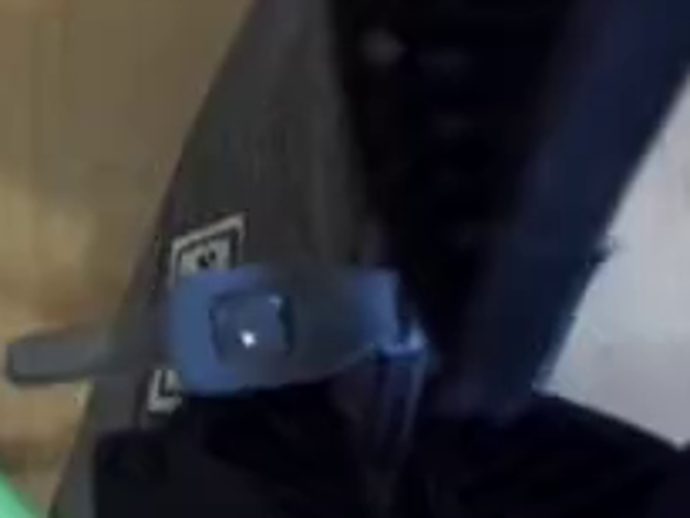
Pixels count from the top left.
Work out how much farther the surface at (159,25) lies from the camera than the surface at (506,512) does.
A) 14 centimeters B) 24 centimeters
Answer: A) 14 centimeters
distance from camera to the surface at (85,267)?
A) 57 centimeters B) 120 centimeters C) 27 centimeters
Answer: C) 27 centimeters
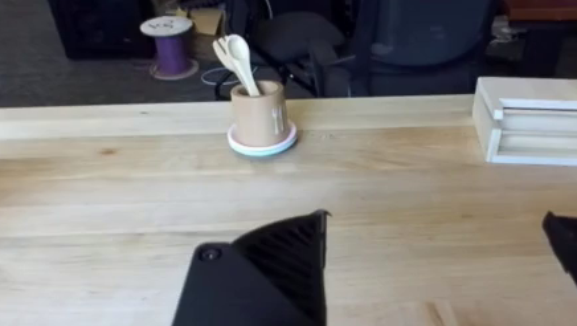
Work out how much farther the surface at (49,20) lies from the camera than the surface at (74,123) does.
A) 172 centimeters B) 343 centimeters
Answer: B) 343 centimeters
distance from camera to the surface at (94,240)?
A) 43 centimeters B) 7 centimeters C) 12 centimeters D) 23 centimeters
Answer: A) 43 centimeters
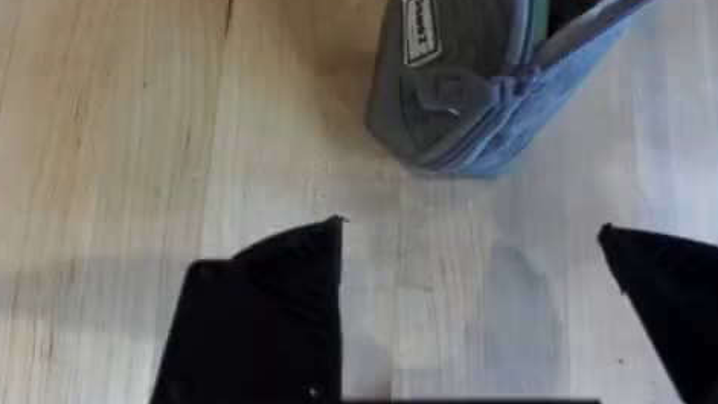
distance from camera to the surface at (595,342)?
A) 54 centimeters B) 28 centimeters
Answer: B) 28 centimeters
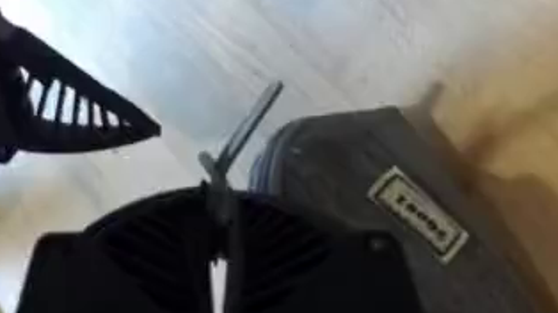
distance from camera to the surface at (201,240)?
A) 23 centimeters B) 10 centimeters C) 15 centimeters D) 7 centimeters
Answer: C) 15 centimeters
